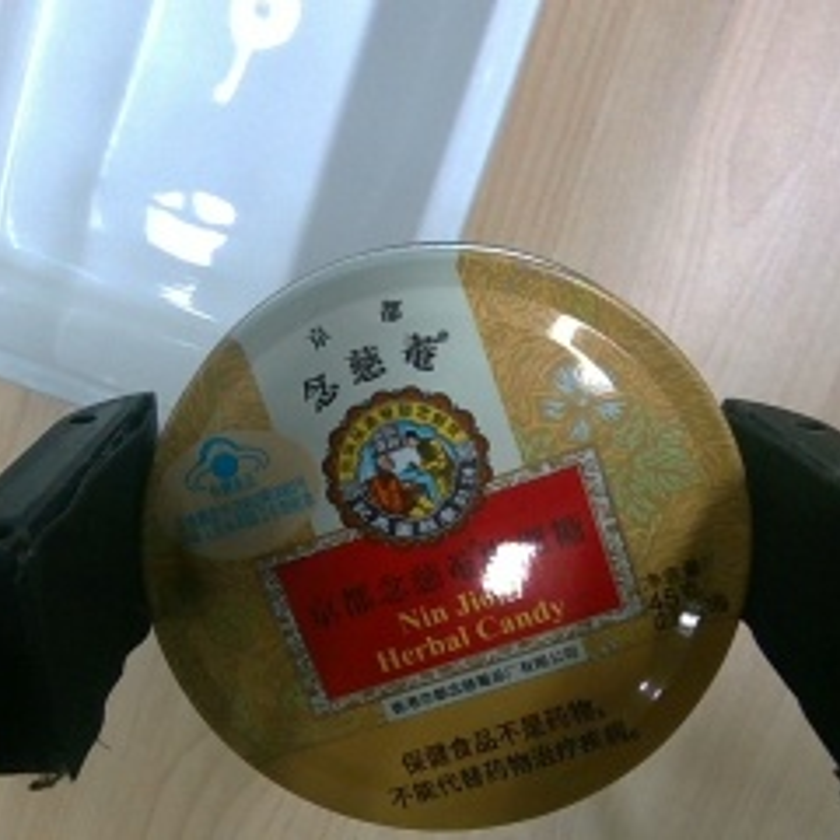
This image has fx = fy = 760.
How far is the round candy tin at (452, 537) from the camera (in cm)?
8.6
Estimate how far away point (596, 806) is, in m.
0.268
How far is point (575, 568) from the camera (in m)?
0.084
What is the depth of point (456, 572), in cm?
8.4
